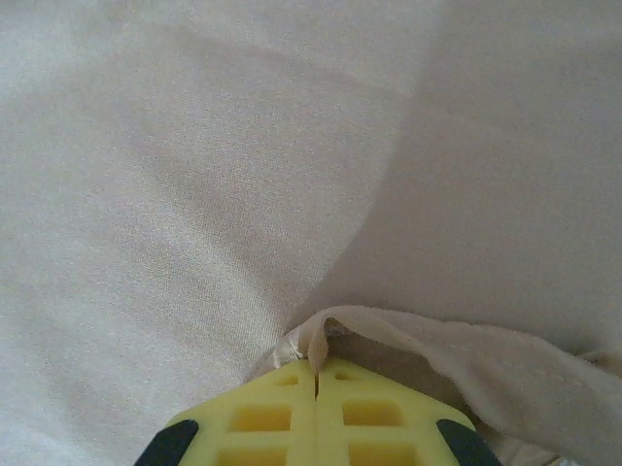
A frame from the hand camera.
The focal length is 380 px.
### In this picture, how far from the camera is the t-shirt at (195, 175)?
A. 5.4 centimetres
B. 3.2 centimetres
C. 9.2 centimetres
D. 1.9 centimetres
C. 9.2 centimetres

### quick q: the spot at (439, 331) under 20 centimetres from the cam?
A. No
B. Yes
B. Yes

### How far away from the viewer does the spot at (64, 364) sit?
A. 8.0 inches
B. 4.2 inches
B. 4.2 inches

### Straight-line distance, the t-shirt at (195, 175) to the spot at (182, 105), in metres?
0.016 metres

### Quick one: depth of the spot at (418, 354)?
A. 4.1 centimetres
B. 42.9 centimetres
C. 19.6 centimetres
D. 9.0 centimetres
D. 9.0 centimetres

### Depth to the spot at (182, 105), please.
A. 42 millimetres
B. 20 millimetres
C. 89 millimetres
C. 89 millimetres

